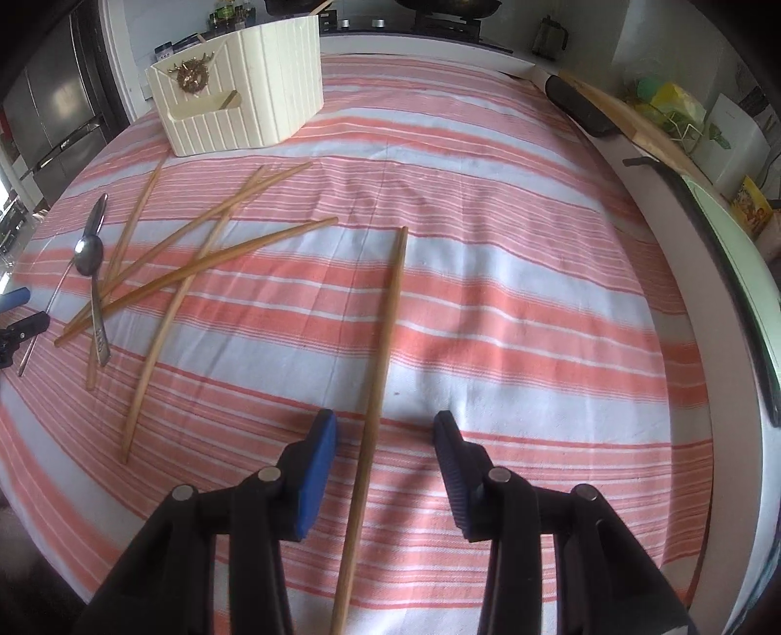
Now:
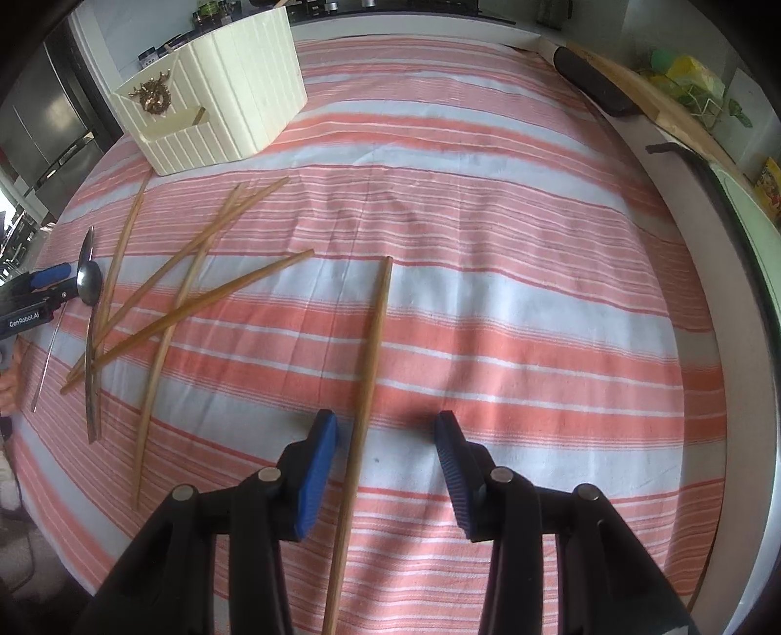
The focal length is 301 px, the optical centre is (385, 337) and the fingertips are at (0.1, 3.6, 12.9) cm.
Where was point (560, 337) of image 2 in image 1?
[550, 301]
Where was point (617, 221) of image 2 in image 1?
[595, 219]
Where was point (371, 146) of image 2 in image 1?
[384, 145]
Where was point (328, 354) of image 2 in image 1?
[349, 301]
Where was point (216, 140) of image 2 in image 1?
[243, 125]
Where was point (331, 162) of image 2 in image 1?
[349, 155]
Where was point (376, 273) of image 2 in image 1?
[394, 239]
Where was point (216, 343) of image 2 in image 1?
[237, 292]
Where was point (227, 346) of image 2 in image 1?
[248, 294]
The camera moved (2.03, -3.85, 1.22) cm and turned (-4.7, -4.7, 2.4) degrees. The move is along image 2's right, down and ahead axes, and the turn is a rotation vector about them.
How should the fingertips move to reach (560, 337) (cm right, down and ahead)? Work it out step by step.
Match in image 1: (550, 301)
Lens distortion: too large to triangulate
Depth by eye ≈ 13.4 cm
Right of the camera ≈ 8.9 cm
Down from the camera ≈ 0.0 cm
Offset = (right, down, depth) - fingertips = (8.9, 0.0, 13.4) - (0.1, 3.6, 12.9) = (8.8, -3.6, 0.5) cm
Between the fingers? no
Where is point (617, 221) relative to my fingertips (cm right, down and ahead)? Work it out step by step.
Match in image 1: (595, 219)
Lens distortion: too large to triangulate
Depth by eye ≈ 16.0 cm
Right of the camera ≈ 17.1 cm
Down from the camera ≈ -8.6 cm
Offset = (right, down, depth) - fingertips = (17.1, -8.6, 16.0) - (0.1, 3.6, 12.9) = (17.0, -12.2, 3.1) cm
Between the fingers? no
